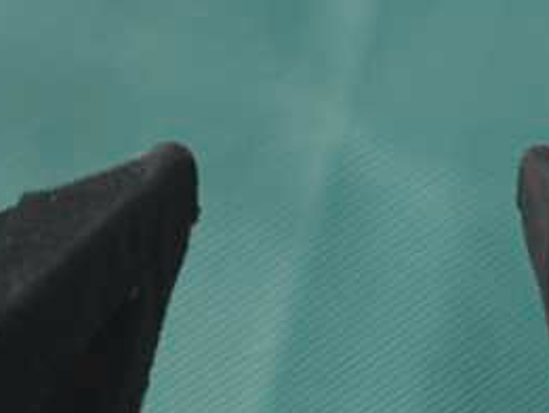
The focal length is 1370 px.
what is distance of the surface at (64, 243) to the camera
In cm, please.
Roughly 11.6 centimeters.
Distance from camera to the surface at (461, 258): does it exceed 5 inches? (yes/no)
Yes.
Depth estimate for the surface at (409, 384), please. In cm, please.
Roughly 23.6 centimeters.
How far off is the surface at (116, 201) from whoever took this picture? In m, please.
Roughly 0.129 meters.
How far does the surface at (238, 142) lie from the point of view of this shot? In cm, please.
Roughly 23.8 centimeters.
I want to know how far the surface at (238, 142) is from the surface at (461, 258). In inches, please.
Roughly 1.7 inches.
